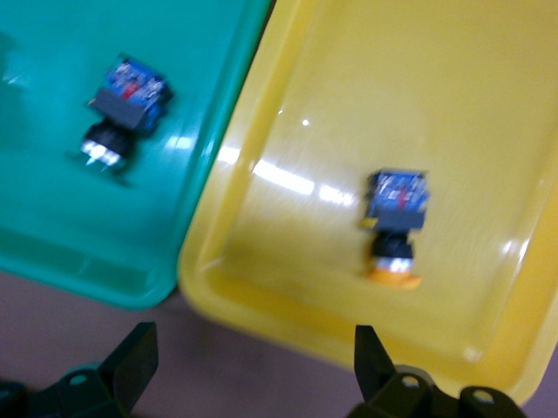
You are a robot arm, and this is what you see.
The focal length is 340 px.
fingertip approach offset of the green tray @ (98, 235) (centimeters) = 8.5
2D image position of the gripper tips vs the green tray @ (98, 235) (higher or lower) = lower
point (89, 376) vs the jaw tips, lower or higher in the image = lower
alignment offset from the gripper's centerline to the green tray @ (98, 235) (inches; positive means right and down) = -4.8, -1.3
